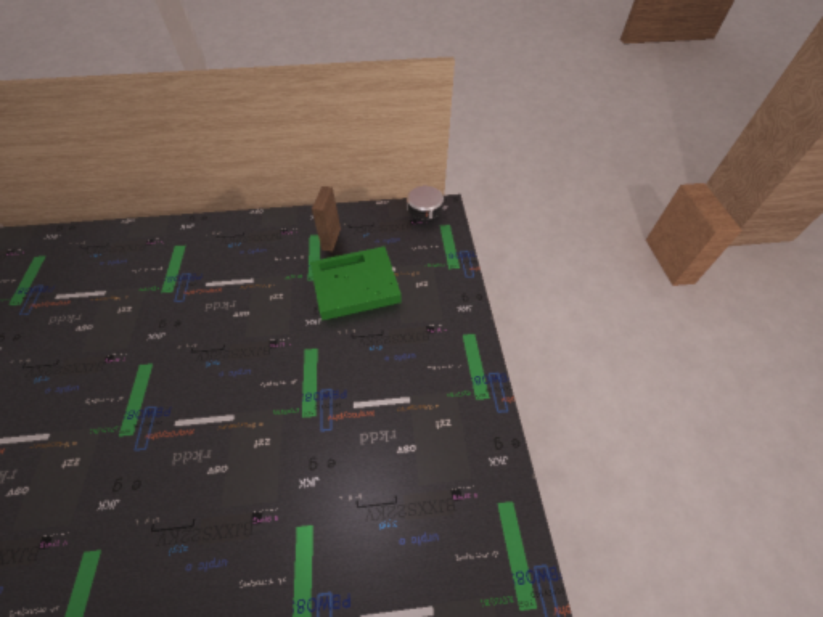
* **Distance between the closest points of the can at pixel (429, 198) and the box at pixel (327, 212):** 0.16 meters
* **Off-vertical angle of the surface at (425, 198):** 89 deg
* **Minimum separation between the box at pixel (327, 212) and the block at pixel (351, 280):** 0.04 meters
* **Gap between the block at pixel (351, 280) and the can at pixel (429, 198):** 0.13 meters
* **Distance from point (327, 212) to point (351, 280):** 0.15 meters
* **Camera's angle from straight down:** 35 deg
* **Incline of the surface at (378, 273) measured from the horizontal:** 0 deg
